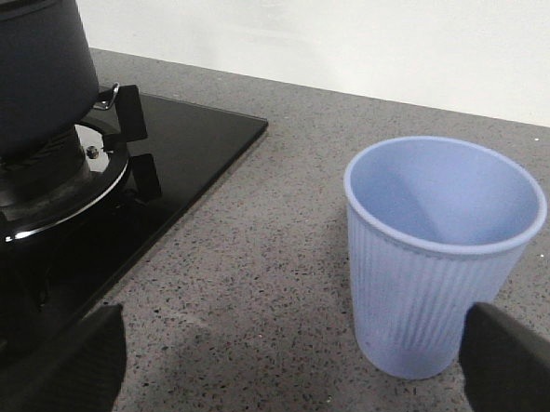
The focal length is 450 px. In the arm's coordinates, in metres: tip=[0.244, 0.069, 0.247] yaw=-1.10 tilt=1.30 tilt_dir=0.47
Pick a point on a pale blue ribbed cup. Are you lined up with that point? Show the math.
Pale blue ribbed cup: pixel (445, 213)
Where the gripper would land, going straight down: below the picture
Offset right in the picture ≈ 0.074 m
Offset up in the picture ≈ 0.113 m
Picture right, in the arm's axes = (cos(yaw), sin(yaw)) = (cos(-1.10), sin(-1.10)) = (0.454, -0.891)
Picture up, in the arm's axes = (-sin(yaw), cos(yaw)) = (0.891, 0.454)
Move = offset right · picture right + offset up · picture up = 0.074 · (0.454, -0.891) + 0.113 · (0.891, 0.454) = (0.134, -0.015) m
New position = tip + move = (0.244, 0.069) + (0.134, -0.015) = (0.378, 0.054) m
Length of the move = √(0.134² + (-0.015)²) = 0.135 m
Lined up (within 0.02 m)? 0.135 ≥ 0.02, so no
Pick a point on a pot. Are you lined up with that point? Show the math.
Pot: pixel (48, 78)
Where the gripper would land, going straight down: below the picture
Offset right in the picture ≈ -0.153 m
Offset up in the picture ≈ 0.209 m
Picture right, in the arm's axes = (cos(yaw), sin(yaw)) = (cos(-1.10), sin(-1.10)) = (0.454, -0.891)
Picture up, in the arm's axes = (-sin(yaw), cos(yaw)) = (0.891, 0.454)
Move = offset right · picture right + offset up · picture up = -0.153 · (0.454, -0.891) + 0.209 · (0.891, 0.454) = (0.117, 0.231) m
New position = tip + move = (0.244, 0.069) + (0.117, 0.231) = (0.361, 0.300) m
Length of the move = √(0.117² + 0.231²) = 0.259 m
Lined up (within 0.02 m)? 0.259 ≥ 0.02, so no
